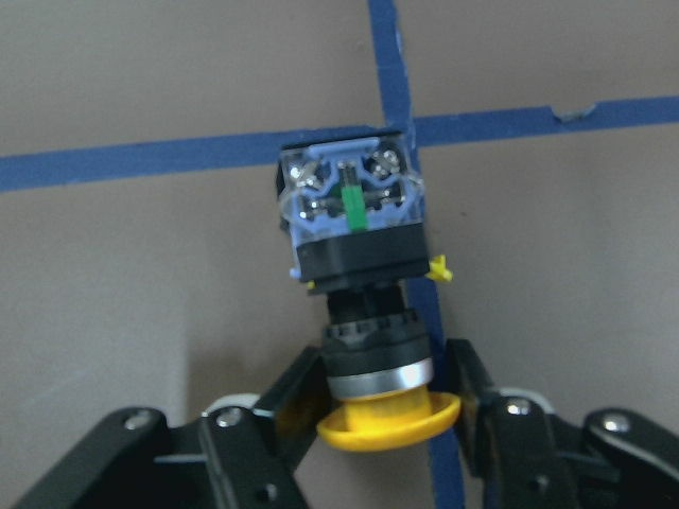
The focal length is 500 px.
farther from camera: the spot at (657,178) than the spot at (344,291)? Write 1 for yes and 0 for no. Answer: 1
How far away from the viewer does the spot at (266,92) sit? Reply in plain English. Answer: 5.9 inches.
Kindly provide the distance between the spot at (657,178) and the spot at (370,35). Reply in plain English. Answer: That's roughly 4.3 inches.
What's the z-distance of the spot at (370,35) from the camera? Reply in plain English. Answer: Around 6.2 inches.
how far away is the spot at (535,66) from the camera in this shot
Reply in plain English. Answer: 6.6 inches, roughly.
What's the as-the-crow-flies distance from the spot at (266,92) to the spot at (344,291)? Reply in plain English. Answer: About 2.7 inches apart.
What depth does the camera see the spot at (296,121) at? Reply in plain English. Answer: About 6.0 inches.
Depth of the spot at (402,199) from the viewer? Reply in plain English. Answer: Close to 4.9 inches.
